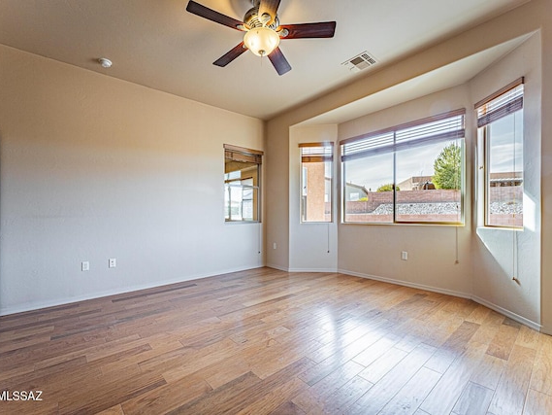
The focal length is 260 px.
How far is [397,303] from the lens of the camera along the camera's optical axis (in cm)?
329

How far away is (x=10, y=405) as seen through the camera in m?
1.50

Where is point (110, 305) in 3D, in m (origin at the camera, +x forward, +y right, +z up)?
(3.13, -2.04, -1.20)

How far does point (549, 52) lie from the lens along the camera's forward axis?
2.48m

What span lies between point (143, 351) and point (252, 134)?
4.17 m

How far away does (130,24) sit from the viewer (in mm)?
2570

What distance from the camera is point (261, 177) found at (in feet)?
17.9

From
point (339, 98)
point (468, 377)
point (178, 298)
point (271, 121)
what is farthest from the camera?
point (271, 121)

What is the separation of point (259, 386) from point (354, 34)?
132 inches

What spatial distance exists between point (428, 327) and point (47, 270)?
4334 millimetres

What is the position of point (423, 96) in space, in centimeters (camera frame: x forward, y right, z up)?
(390, 215, 162)

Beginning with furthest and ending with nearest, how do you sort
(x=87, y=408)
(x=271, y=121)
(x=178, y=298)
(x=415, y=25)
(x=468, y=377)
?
1. (x=271, y=121)
2. (x=178, y=298)
3. (x=415, y=25)
4. (x=468, y=377)
5. (x=87, y=408)

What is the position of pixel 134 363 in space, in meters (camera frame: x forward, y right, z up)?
(1.95, -1.08, -1.19)

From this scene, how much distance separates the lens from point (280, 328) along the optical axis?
2.56 m

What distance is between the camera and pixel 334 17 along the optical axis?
2.57m

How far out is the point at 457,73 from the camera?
10.6 ft

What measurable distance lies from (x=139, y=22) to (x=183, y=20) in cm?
45

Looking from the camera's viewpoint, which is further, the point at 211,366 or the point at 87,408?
the point at 211,366

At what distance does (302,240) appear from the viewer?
5002 mm

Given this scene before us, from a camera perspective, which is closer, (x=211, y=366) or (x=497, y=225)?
(x=211, y=366)

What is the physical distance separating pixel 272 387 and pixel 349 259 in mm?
3322

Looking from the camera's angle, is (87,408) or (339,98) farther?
(339,98)

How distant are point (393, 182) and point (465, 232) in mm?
1212
